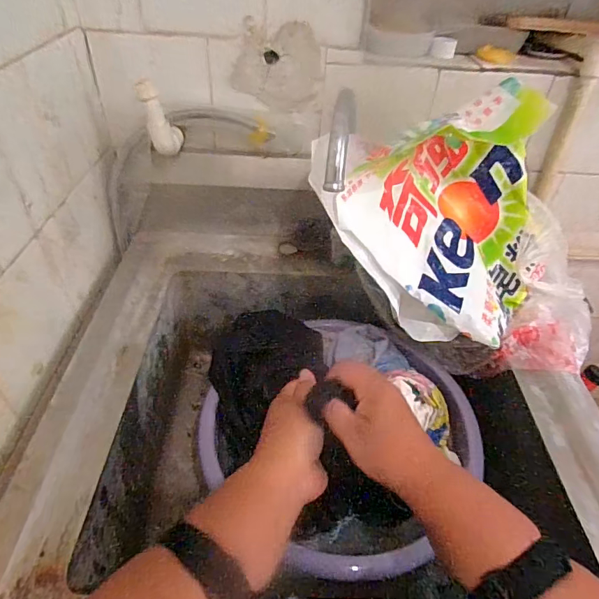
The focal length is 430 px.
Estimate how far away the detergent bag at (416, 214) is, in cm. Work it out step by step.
Edges: (498, 83), (497, 347)
True size ≈ 31.8 cm
Size in pixels = √((498 - 497)² + (347 - 83)²) = 264 px
Distance from the camera = focal length · true size / size in pixels = 430 · 31.8 / 264 = 51.8 cm
